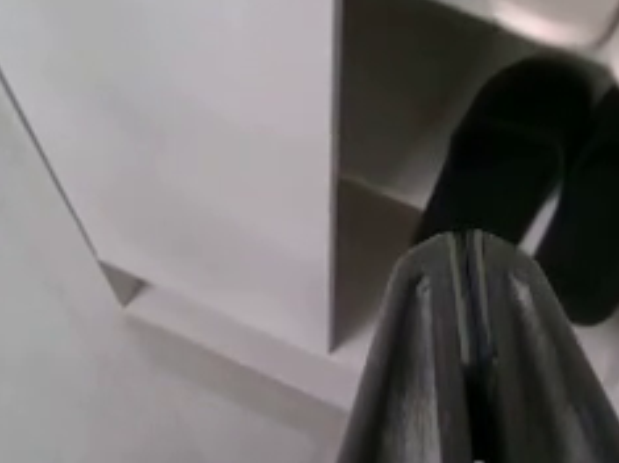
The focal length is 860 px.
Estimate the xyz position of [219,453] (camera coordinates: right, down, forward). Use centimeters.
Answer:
(-9.3, 23.3, 90.5)

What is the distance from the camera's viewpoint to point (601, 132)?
2.111 ft

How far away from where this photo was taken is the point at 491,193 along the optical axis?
2.110 ft

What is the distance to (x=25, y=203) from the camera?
106.7 cm

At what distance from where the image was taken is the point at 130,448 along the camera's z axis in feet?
3.018

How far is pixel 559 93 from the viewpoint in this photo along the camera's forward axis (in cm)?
67.2

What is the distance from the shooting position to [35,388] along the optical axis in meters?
0.959

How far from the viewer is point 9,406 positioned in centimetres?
95.2

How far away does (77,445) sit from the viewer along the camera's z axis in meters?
0.925

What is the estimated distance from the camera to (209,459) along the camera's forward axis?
0.905m
